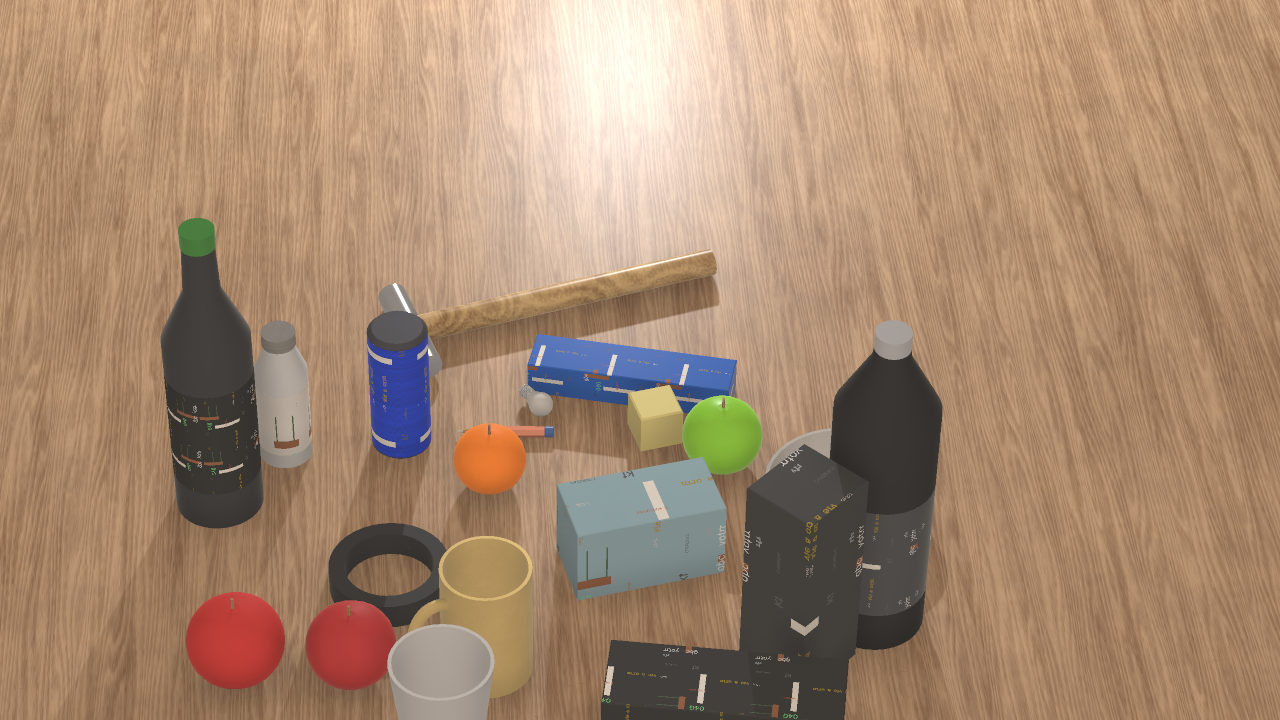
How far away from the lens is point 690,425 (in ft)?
9.794

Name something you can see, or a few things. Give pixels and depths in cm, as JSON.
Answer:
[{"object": "bottle", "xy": [898, 476], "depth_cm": 272.3}]

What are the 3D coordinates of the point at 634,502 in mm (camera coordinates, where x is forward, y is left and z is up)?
(2872, 5, -121)

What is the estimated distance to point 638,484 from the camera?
9.479 feet

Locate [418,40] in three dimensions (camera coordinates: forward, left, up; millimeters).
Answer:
(3514, 229, 331)

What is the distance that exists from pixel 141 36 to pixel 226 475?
0.757m

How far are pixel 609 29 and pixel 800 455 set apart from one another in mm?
914

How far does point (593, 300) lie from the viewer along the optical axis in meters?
3.181

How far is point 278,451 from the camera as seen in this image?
9.838 ft

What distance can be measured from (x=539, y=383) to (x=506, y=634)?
1.258 ft

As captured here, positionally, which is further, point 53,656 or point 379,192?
point 379,192

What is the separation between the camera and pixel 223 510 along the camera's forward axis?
2938 millimetres

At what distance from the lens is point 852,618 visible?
280.9cm

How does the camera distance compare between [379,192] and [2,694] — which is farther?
[379,192]

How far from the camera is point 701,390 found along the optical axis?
10.018 ft

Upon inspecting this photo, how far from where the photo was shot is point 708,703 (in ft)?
8.853

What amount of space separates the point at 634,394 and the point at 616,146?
0.423 meters

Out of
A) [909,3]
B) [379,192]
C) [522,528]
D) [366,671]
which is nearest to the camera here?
[366,671]
